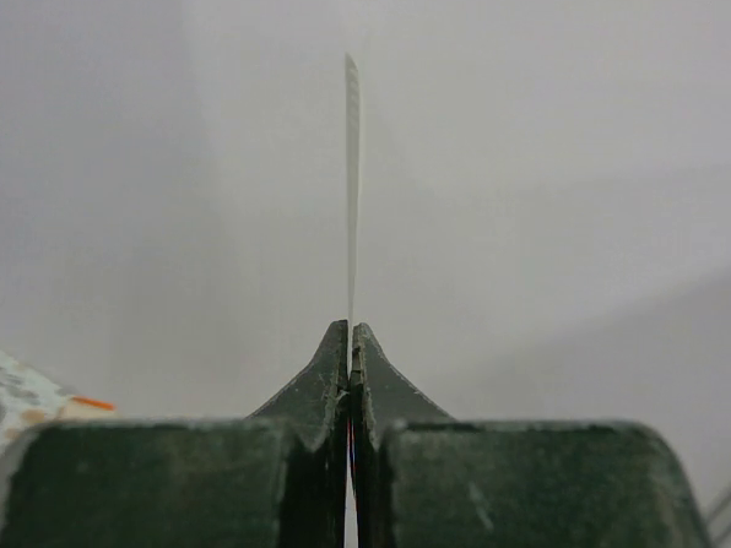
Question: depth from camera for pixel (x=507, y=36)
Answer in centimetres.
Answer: about 55 cm

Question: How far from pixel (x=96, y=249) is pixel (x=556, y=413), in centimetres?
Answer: about 67 cm

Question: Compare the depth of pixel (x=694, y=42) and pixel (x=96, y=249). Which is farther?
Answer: pixel (x=96, y=249)

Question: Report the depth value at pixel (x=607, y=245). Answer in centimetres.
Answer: about 59 cm

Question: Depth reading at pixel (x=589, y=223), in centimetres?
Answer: about 59 cm

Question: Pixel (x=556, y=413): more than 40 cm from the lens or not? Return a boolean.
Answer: true

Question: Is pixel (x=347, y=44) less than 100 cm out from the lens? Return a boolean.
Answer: true

